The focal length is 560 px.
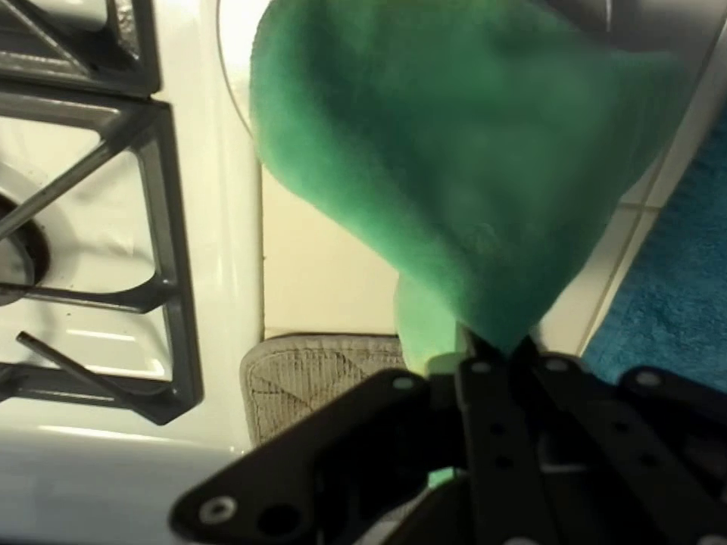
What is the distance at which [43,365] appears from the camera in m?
0.410

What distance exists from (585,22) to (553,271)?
138 mm

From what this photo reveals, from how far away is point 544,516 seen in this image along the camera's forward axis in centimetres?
7.3

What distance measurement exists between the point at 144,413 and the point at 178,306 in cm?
8.6

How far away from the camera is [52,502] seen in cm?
49.7

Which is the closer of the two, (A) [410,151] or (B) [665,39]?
(A) [410,151]

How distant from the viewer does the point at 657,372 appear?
0.118 m

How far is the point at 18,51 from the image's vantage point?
25.1 centimetres

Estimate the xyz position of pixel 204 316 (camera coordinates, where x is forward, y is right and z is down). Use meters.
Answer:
(0.360, -0.101, 0.028)

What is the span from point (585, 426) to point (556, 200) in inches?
2.96

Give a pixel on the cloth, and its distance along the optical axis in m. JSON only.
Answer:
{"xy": [462, 143], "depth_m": 0.158}

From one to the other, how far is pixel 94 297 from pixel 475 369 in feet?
0.863

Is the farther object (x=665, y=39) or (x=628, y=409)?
(x=665, y=39)

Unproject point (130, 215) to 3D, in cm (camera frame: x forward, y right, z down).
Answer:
(34.5, -14.1, -3.5)

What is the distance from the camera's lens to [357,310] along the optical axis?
33.5 centimetres

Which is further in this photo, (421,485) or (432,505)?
(421,485)

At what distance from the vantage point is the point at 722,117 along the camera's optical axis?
24.2 cm

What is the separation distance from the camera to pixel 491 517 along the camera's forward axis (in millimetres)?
73
